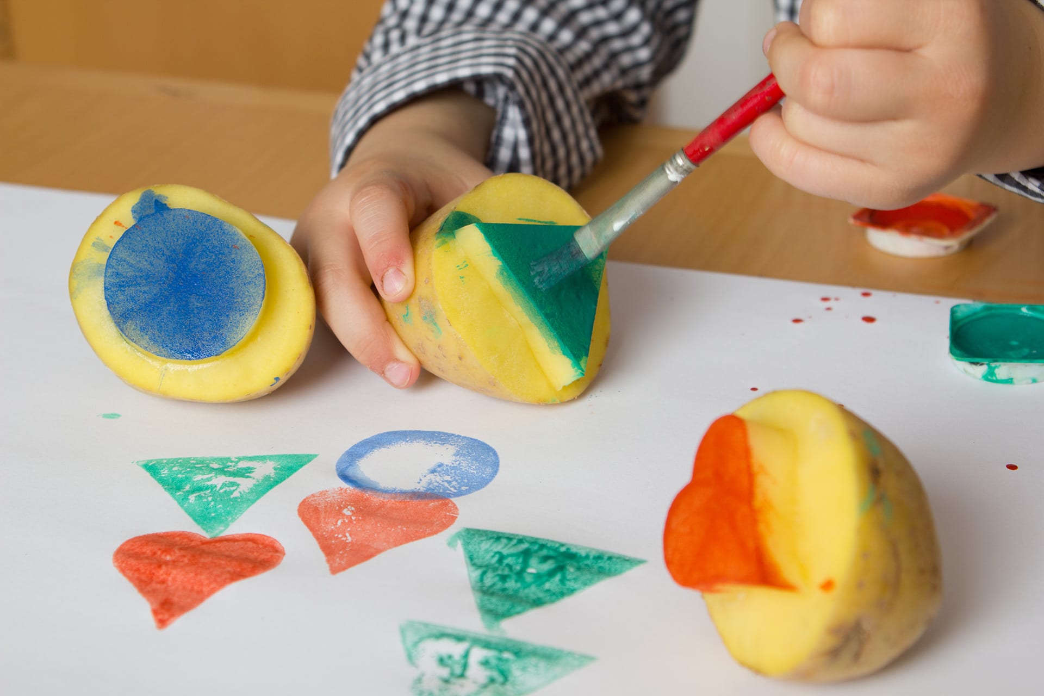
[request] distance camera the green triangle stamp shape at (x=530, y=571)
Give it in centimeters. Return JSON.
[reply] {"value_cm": 38.4}
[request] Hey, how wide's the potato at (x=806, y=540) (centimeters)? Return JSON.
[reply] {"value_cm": 6.6}
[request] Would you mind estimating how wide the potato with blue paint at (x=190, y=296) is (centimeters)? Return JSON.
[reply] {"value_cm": 6.0}
